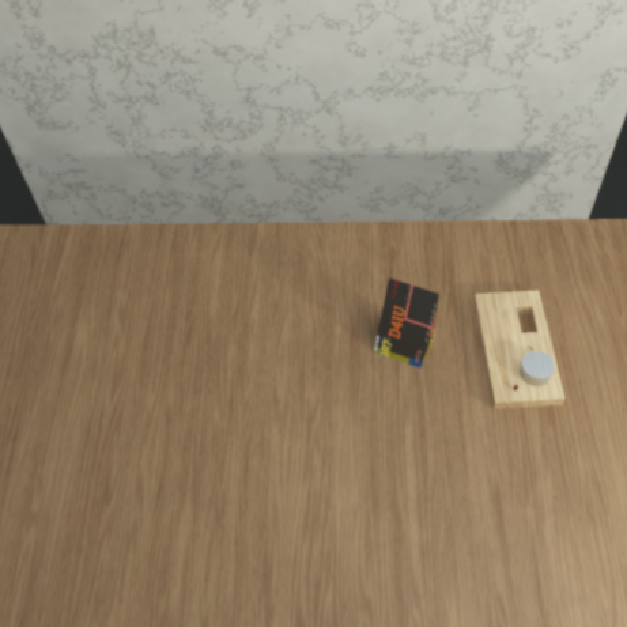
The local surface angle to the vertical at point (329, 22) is 0 degrees.
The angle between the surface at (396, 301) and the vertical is 22 degrees.
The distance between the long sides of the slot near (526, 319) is 2.2 centimetres.
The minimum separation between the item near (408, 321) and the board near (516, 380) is 6.5 centimetres.
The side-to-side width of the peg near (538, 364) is 4.0 centimetres.
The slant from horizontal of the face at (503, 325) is 0 degrees.
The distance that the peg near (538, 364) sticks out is 2.0 centimetres.
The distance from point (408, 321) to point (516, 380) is 15.6 centimetres.
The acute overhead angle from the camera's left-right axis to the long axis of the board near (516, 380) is 87 degrees.
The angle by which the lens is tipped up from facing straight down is 34 degrees.
